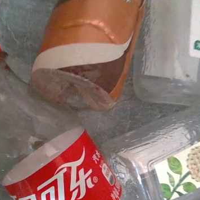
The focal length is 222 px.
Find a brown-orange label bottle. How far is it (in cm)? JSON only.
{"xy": [88, 49], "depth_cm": 11.3}
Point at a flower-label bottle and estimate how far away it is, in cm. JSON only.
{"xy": [187, 167], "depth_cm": 13.8}
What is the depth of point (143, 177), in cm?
13.4
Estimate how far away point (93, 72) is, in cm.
11.6
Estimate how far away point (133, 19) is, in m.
0.132
